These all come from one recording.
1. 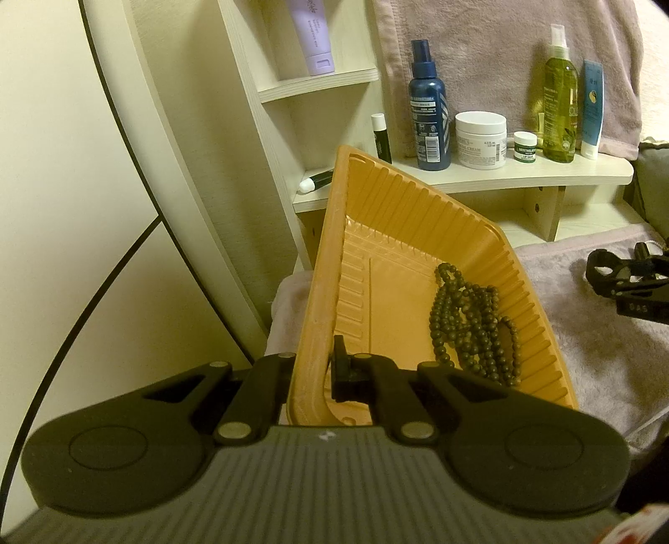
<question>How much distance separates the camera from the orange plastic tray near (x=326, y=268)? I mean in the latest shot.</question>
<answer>14.4 centimeters</answer>
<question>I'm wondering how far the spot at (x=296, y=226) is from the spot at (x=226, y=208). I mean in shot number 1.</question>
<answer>16.2 centimeters</answer>
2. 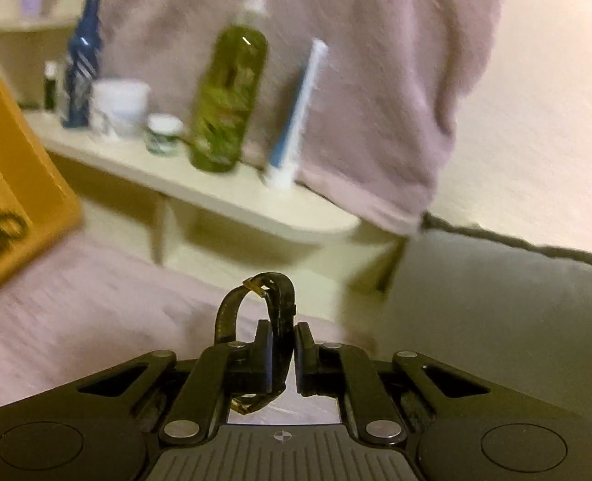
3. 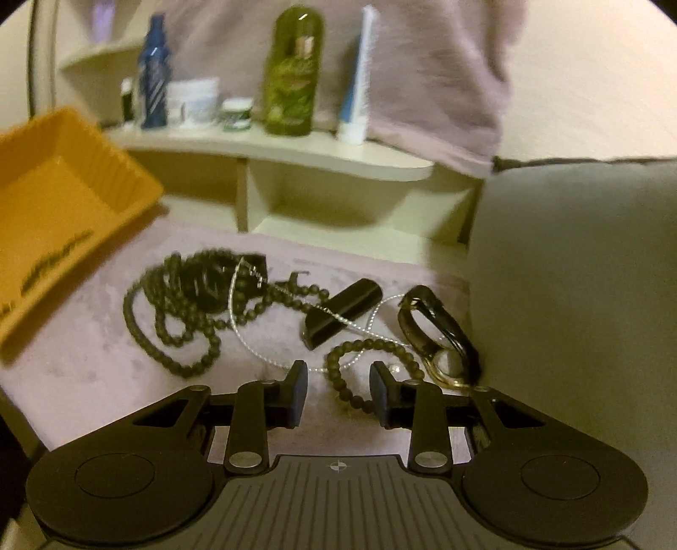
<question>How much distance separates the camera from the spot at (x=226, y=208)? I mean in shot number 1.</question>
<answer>45.7 centimeters</answer>
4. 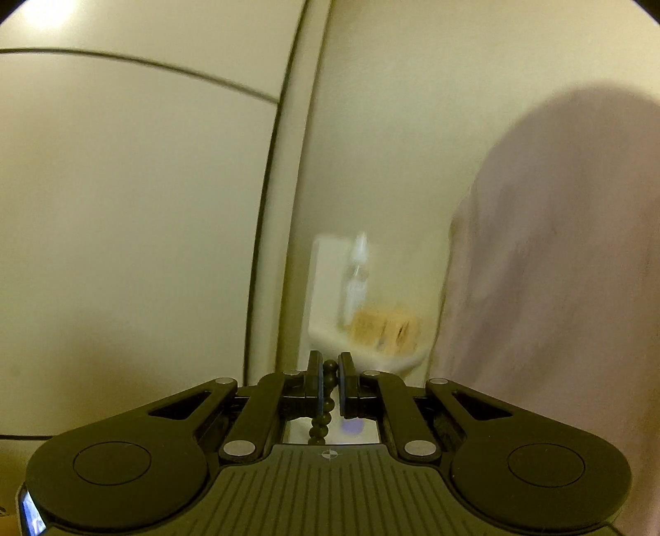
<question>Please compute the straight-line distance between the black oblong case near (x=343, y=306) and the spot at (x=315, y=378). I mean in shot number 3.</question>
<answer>5.9 centimeters</answer>
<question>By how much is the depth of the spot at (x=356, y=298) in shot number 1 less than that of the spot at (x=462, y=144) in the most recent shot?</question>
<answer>11.5 centimeters</answer>
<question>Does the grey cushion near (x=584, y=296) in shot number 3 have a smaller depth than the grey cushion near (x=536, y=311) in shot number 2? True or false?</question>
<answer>true</answer>
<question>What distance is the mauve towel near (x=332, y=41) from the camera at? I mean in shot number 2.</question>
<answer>26.8 centimeters</answer>
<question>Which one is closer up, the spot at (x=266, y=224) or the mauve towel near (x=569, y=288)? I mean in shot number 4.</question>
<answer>the mauve towel near (x=569, y=288)</answer>
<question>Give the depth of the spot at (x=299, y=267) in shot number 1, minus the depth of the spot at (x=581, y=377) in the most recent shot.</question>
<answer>19.5 centimeters</answer>
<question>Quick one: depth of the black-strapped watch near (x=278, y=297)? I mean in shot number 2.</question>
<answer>14.6 centimeters</answer>
